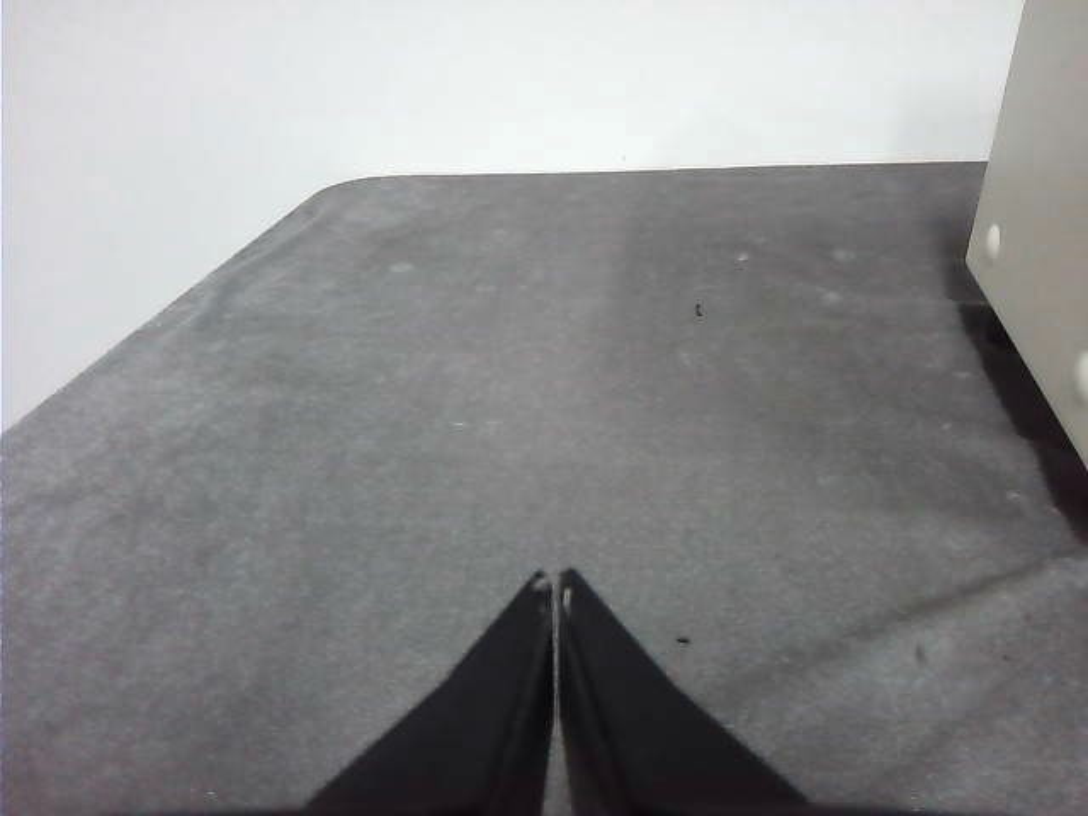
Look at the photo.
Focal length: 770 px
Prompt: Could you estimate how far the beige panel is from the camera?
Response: The beige panel appears at a camera distance of 33.3cm.

